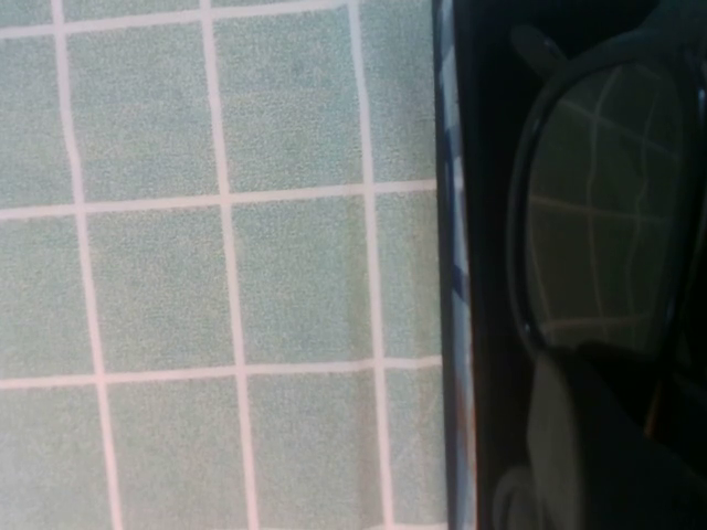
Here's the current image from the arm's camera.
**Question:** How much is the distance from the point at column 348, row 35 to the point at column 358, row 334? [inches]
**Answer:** 3.2

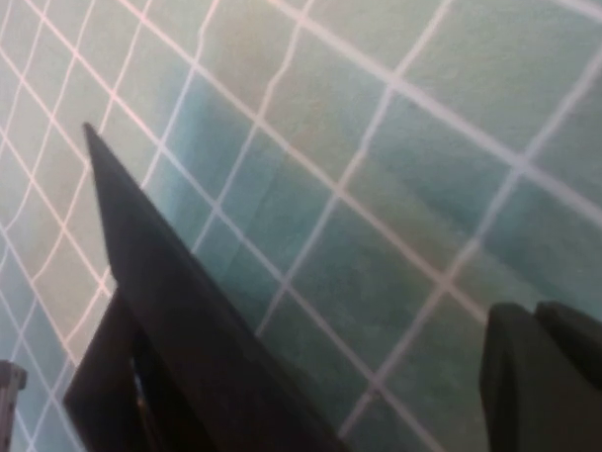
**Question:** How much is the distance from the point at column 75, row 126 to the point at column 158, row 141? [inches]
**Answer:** 3.1

